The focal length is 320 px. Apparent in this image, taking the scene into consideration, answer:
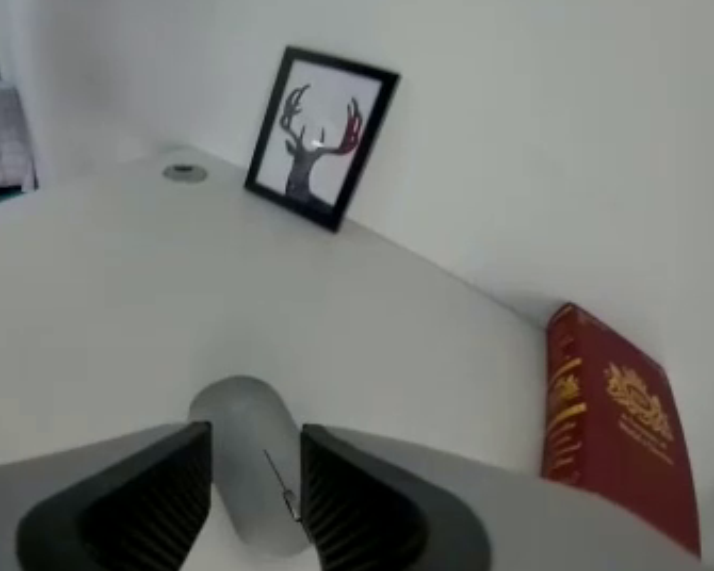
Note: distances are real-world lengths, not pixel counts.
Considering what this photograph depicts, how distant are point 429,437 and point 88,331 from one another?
0.279m

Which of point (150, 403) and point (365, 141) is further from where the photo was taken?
point (365, 141)

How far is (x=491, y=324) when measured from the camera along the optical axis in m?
0.380

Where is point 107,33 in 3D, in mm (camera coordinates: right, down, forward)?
(-490, -552, 430)

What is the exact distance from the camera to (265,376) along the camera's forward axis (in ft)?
0.757

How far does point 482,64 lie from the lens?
0.303 meters

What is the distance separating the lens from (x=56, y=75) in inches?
21.67

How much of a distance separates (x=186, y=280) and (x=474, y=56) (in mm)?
374

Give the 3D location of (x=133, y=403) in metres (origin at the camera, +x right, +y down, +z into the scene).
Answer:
(-0.143, 0.082, 0.171)

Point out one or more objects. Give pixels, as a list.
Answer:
- mouse (239,420)

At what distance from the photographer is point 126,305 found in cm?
22.1

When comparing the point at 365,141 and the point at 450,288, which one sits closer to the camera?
the point at 365,141

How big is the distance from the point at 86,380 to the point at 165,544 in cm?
16.1

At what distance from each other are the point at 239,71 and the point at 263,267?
12.56 inches

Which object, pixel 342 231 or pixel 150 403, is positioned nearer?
pixel 150 403

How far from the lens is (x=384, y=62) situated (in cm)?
33.6

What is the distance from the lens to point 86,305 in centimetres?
20.2

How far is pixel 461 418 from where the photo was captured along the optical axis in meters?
0.268
